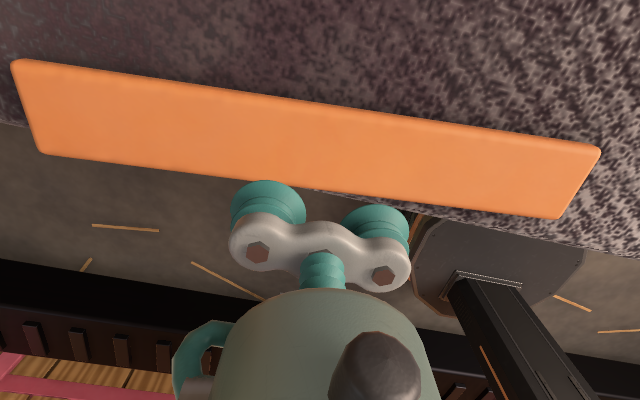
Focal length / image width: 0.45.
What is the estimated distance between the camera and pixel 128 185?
110.2 centimetres

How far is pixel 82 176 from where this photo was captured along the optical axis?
1083mm

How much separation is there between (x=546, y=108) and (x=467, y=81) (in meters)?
0.06

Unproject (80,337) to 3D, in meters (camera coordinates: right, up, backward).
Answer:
(-0.881, -0.506, -1.097)

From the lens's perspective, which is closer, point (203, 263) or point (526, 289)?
point (526, 289)

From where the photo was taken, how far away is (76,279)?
1.20 meters

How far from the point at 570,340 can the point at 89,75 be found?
216.0cm

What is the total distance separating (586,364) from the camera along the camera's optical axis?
147.8 cm

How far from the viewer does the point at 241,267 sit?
1.30m

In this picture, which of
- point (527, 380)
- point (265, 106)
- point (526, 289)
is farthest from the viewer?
point (526, 289)

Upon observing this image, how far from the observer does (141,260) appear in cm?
128.1

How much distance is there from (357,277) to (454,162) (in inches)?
5.07

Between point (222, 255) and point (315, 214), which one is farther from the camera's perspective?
point (222, 255)

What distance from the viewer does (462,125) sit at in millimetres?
197

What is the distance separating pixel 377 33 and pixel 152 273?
1443mm

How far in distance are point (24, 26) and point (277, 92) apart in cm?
15.1

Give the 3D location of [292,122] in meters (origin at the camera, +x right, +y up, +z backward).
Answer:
(-0.017, 0.049, -0.189)

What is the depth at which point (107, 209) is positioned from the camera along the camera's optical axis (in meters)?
1.15

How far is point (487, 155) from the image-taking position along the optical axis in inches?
7.88

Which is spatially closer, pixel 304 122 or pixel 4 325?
pixel 304 122

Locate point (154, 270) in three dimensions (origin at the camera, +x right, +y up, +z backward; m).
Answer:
(-0.727, -0.310, -1.310)

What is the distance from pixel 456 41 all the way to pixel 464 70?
0.02m

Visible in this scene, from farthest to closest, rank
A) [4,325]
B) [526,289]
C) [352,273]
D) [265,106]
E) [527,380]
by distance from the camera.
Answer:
[4,325] > [526,289] > [527,380] > [265,106] > [352,273]
